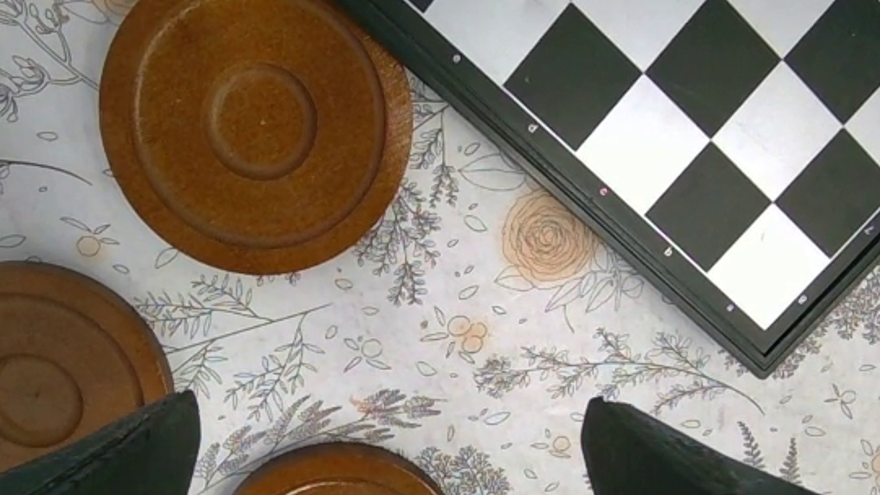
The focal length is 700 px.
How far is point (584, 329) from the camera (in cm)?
29.2
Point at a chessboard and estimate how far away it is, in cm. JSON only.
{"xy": [749, 87], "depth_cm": 24.7}
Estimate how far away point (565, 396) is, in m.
0.30
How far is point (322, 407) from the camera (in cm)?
29.4
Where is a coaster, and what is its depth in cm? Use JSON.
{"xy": [256, 98], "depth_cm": 24.8}
